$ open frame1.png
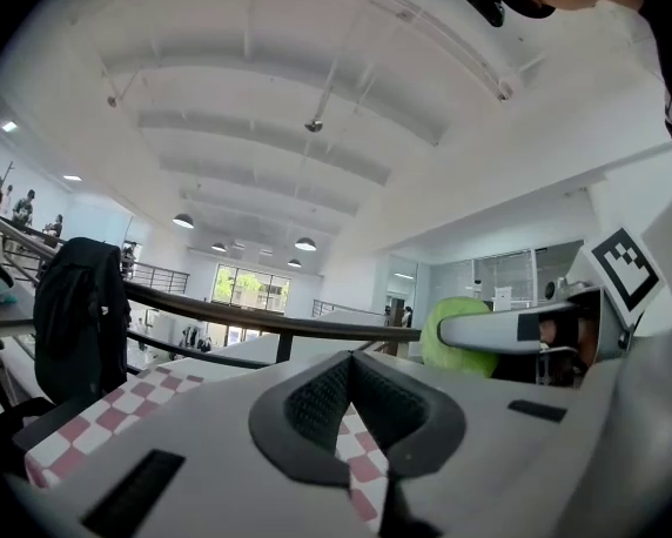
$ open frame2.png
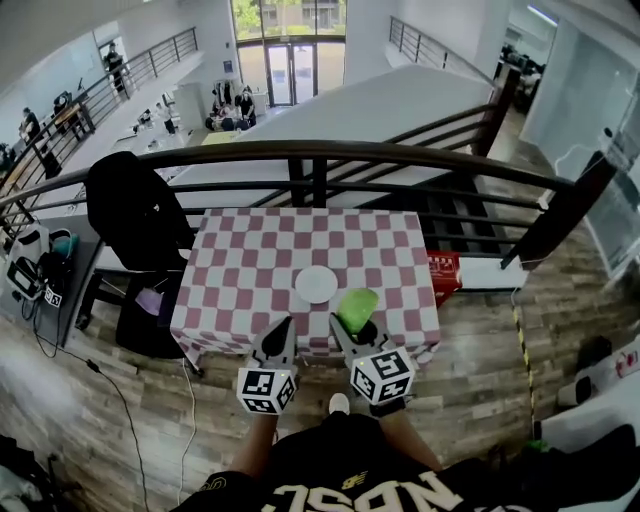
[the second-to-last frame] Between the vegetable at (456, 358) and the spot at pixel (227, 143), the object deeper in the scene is the spot at pixel (227, 143).
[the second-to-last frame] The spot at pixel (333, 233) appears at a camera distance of 20 feet.
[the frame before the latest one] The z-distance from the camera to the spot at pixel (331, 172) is 12 feet.
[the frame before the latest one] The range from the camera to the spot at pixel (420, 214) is 8 feet.
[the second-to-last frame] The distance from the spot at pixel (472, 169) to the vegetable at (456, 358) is 8 feet.
